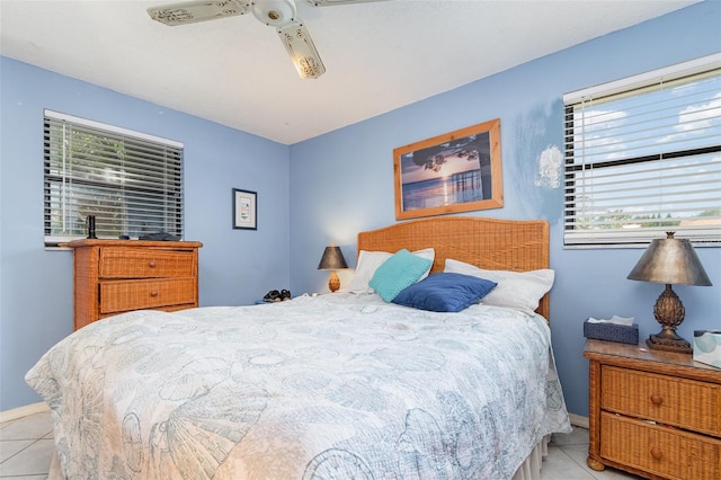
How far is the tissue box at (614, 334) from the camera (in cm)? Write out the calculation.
Edge pixels: (583, 330), (638, 334)
True span: about 31.1 cm
Span in pixels = sqrt((638 - 583)^2 + (334 - 330)^2) = 55 px
Focal length: about 340 px
Distance from the camera = focal length * true span / span in pixels = 340 * 31.1 / 55 = 192.3 cm
